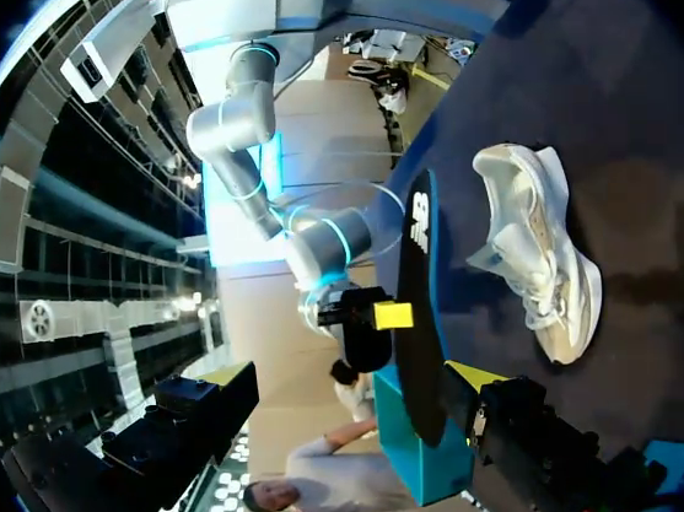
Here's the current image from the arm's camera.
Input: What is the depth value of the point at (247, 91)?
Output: 1.4 feet
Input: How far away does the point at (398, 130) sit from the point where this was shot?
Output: 8.0 feet
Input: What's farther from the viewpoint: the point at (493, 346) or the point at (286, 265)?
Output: The point at (286, 265)
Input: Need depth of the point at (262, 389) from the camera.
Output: 7.8 feet
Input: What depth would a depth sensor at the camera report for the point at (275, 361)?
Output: 7.9 feet
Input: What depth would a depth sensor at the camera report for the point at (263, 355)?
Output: 7.8 feet
